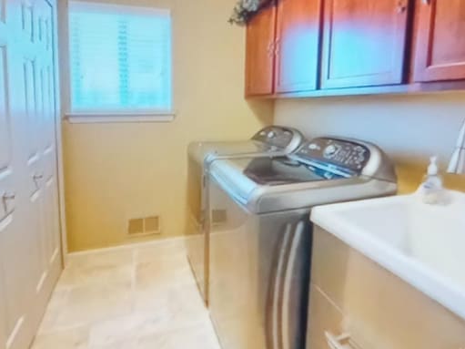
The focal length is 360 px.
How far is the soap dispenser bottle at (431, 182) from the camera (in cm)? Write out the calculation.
Edges: (437, 157), (421, 201)
Actual size ≈ 17.4 cm
Apparent size = √((437 − 421)² + (201 − 157)²) = 47 px
Depth = focal length × actual size ÷ apparent size = 360 × 17.4 ÷ 47 = 133.3 cm
